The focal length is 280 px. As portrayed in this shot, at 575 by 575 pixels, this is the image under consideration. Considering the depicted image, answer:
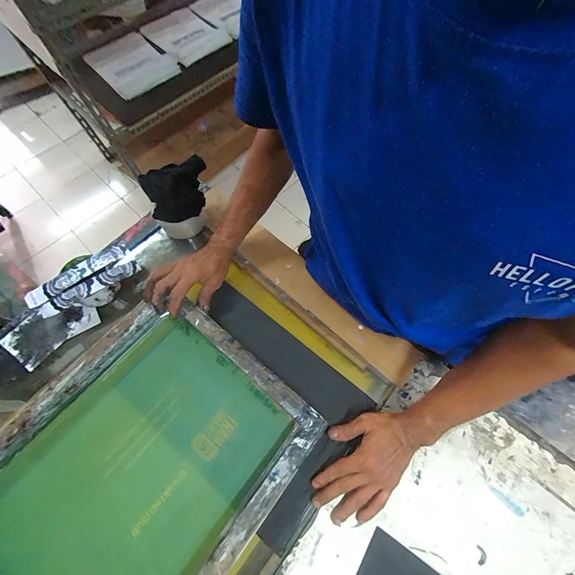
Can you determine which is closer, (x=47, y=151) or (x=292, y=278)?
(x=292, y=278)

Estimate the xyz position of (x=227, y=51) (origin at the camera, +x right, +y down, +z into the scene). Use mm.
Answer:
(-273, -1063, 1273)

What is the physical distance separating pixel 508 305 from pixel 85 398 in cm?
55.5

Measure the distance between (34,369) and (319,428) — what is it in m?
0.46

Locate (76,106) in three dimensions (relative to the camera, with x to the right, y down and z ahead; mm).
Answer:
(-989, -845, 1320)

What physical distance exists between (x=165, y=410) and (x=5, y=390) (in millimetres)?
252

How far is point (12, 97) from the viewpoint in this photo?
159.8 centimetres

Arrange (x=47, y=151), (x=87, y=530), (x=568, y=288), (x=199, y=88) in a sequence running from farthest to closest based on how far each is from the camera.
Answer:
(x=47, y=151), (x=199, y=88), (x=87, y=530), (x=568, y=288)

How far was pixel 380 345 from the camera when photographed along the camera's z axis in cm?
49.4

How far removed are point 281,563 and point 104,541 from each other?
0.775ft

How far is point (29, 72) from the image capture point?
1740 millimetres

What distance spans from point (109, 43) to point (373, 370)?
5.818 ft

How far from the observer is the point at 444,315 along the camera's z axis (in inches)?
11.13

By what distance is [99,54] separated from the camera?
1213 mm

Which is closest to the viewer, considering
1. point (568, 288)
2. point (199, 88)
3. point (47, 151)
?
point (568, 288)

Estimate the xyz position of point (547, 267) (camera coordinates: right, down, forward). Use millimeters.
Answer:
(158, -12, 171)

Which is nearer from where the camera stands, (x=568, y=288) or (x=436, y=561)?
(x=568, y=288)

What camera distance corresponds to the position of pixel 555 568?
0.39 m

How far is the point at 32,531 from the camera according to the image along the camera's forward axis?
0.37m

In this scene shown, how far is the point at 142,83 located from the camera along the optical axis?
1.14m

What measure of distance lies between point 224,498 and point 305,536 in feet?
0.41

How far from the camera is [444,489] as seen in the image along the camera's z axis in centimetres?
42.1

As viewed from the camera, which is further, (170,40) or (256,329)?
(170,40)
